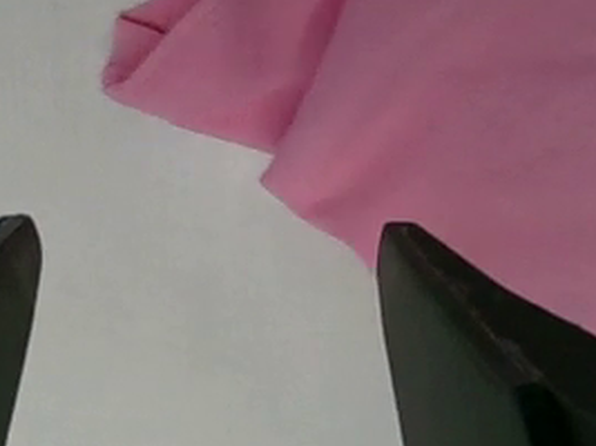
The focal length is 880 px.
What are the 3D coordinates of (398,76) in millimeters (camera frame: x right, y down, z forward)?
(31, -46, 275)

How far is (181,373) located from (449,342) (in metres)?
0.290

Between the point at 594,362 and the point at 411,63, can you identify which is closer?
the point at 594,362

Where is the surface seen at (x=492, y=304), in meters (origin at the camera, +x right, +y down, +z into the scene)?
(0.023, 0.009, 0.107)

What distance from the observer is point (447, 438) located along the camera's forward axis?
111 mm

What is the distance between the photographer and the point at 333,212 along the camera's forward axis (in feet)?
0.976

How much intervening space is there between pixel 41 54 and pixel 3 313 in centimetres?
21.1

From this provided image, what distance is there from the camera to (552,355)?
0.299 feet

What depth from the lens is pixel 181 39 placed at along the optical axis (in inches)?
11.31

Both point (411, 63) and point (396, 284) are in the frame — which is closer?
point (396, 284)

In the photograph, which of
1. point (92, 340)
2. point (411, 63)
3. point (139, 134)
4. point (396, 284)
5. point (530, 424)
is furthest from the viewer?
point (92, 340)

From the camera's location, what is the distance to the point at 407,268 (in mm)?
131

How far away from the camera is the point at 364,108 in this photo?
280 mm

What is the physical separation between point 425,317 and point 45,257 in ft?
0.892

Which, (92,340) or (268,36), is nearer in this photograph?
(268,36)

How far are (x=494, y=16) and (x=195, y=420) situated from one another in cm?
22.7

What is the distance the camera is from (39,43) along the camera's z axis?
32.0 cm

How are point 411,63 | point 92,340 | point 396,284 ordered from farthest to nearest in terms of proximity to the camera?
point 92,340 > point 411,63 > point 396,284

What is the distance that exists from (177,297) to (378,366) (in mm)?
89

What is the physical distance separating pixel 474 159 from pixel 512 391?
202 millimetres

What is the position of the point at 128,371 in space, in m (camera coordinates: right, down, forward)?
(-0.075, 0.065, 0.387)

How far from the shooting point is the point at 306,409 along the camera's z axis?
1.279 ft

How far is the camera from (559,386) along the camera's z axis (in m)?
0.082
